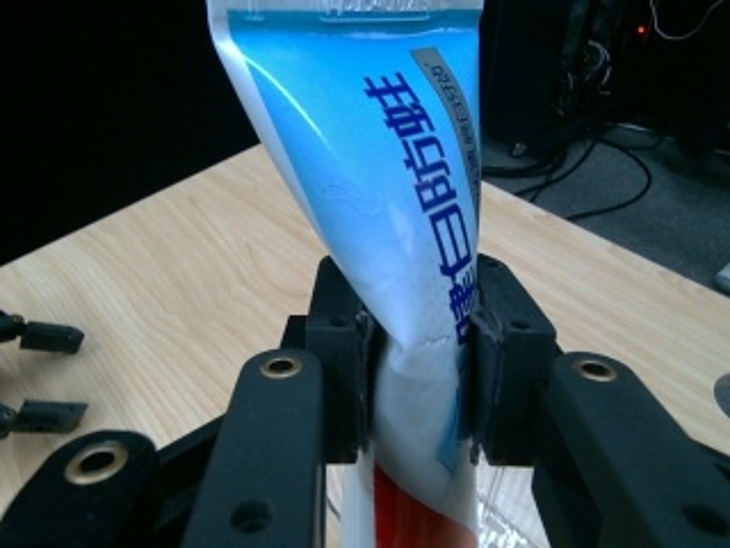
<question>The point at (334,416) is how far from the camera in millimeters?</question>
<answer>79 millimeters</answer>
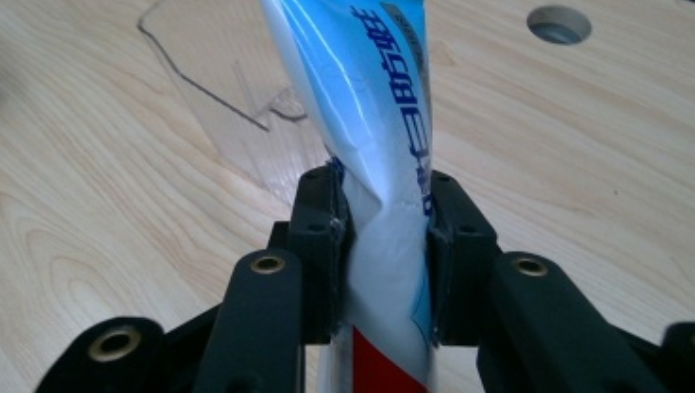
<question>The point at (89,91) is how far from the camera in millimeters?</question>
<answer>322 millimeters</answer>
